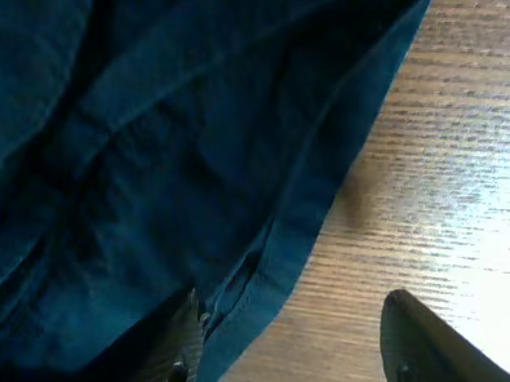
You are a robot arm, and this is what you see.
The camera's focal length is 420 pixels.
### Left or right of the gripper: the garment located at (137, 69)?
Left.

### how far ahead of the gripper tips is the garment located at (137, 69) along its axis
3.1 cm.

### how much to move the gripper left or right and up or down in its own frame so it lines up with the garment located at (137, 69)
3.8 cm left; 4.8 cm up.

